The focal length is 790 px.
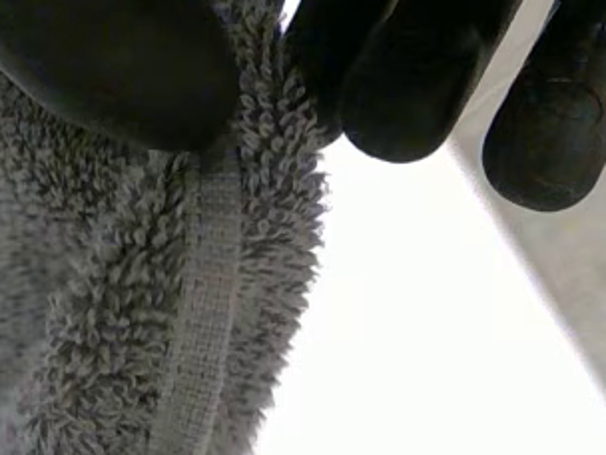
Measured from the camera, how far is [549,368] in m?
0.662

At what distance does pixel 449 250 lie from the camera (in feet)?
2.196

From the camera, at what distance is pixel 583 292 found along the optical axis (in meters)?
0.709

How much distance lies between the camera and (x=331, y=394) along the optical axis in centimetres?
48.5

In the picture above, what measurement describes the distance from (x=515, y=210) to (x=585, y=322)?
0.119 m

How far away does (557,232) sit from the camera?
72.0cm

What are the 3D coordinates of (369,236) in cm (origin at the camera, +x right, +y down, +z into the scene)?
(5.1, 0.7, 60.8)

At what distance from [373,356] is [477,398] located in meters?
0.099

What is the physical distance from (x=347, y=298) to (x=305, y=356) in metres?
0.072

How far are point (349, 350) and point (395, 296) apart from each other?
8.2 cm

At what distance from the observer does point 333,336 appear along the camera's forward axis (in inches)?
20.38

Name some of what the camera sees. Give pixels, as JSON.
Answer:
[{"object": "towel", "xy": [124, 396]}]

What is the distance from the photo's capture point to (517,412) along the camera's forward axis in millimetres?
599

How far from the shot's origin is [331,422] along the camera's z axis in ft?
1.545

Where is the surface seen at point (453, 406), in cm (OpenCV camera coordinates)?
(10.5, 12.5, 55.5)
